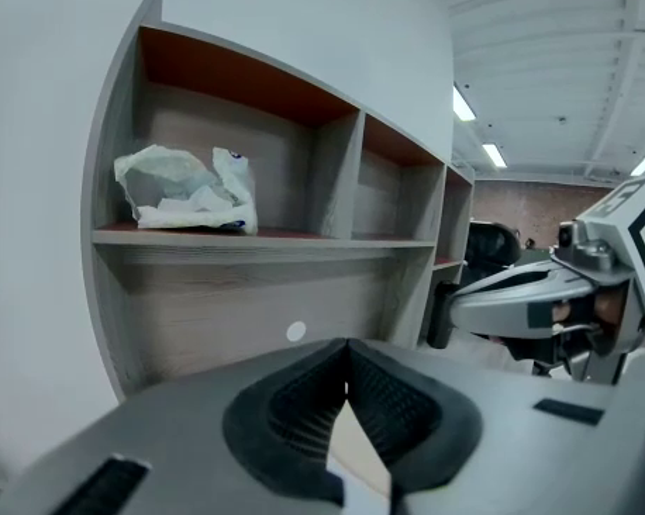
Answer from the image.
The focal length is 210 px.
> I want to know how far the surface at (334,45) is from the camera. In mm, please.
344 millimeters, roughly.
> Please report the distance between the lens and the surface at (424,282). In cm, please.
Somewhere near 52.4 centimeters.
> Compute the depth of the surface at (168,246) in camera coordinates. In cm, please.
It's 28.0 centimeters away.
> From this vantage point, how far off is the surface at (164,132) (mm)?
It's 245 millimeters away.
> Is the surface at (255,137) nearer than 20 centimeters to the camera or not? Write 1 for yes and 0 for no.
0
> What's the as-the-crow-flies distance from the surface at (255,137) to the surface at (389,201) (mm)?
380 millimeters or so.
